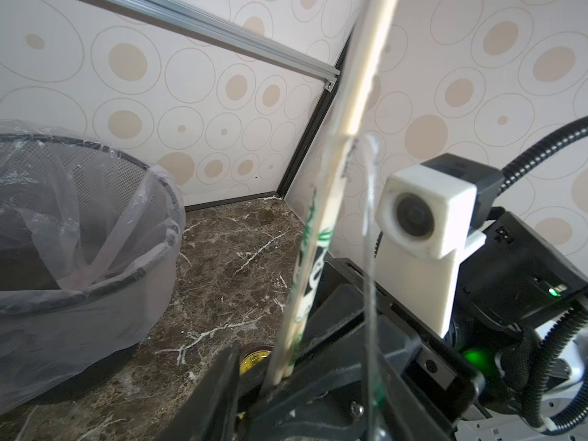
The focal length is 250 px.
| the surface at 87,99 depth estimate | 43.2 cm |
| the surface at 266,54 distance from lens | 54.5 cm |
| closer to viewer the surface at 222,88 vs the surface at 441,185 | the surface at 441,185 |
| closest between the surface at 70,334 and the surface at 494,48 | the surface at 70,334 |
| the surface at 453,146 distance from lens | 61.0 cm |
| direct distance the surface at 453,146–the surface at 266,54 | 49.5 cm |
